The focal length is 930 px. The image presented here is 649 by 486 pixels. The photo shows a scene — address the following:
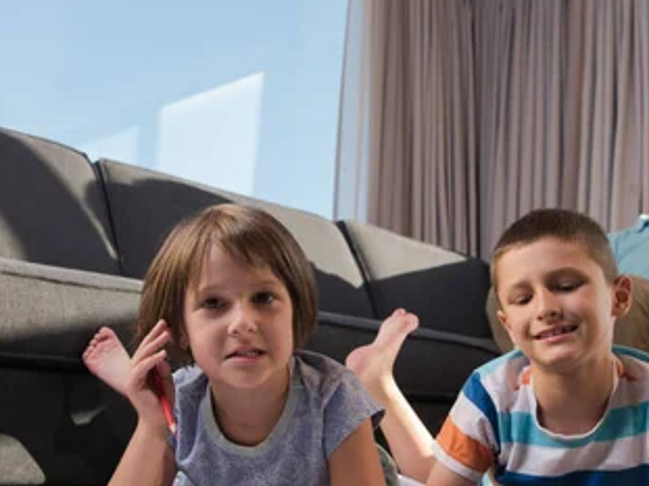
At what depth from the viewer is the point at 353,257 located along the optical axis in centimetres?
280

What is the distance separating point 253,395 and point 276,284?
14cm

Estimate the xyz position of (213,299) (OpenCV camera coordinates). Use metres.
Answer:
(-0.12, 0.06, 1.04)

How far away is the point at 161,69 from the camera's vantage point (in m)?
3.49

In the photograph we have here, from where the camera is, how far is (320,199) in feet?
13.3

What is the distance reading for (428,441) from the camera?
160cm

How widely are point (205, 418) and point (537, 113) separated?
3.46m

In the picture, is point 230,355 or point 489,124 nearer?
point 230,355

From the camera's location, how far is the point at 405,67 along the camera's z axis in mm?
4275

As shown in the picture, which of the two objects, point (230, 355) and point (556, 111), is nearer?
point (230, 355)

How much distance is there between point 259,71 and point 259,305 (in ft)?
9.72

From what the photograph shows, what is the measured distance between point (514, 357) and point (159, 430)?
492 mm

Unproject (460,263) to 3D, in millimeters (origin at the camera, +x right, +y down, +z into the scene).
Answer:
(453, 71, 3102)

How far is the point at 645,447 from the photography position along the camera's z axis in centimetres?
113

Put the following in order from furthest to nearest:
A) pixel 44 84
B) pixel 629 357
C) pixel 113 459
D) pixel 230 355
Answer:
pixel 44 84, pixel 113 459, pixel 629 357, pixel 230 355

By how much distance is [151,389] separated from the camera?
1.08 m

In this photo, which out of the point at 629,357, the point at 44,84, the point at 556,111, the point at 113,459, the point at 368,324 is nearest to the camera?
the point at 629,357

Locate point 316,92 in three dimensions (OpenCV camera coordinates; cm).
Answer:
(-4, -66, 415)

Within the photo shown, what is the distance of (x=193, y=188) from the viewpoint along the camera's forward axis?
8.00 ft

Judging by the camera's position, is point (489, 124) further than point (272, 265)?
Yes

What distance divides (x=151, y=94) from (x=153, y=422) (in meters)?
2.53

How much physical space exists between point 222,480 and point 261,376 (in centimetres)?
17

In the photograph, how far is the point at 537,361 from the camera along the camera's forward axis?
1.10 metres
